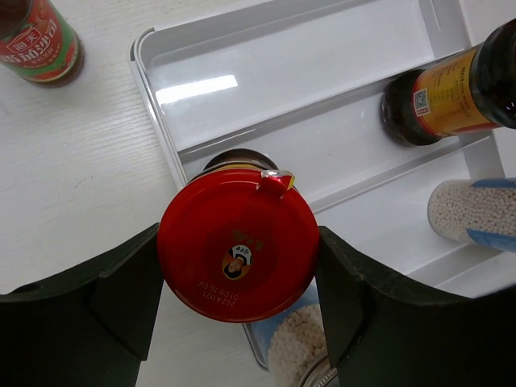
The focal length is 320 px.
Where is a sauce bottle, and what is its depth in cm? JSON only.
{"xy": [464, 94], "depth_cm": 20.0}
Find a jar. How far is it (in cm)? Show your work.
Location: (472, 211)
Opposite edges: (472, 180), (472, 243)
Apparent size = 243 - 180 = 63 px
True size: about 5.4 cm
Depth = focal length * true size / apparent size = 320 * 5.4 / 63 = 27.4 cm
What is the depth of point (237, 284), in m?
0.126
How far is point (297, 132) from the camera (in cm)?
27.6
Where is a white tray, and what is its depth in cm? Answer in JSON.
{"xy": [280, 78], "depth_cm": 27.1}
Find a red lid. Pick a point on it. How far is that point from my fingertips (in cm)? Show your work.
Where the fingertips would meet: at (240, 232), depth: about 14.9 cm
Red lid: at (239, 233), depth: about 12.3 cm
Forward = object depth - fingertip depth = 12.3 - 14.9 = -2.6 cm
Right of the fingertips: about 0.0 cm
Down from the fingertips: about -0.2 cm
Distance = sqrt(forward^2 + right^2 + down^2) = sqrt((-2.6)^2 + 0.0^2 + (-0.2)^2) = 2.6 cm
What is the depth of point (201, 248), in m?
0.123
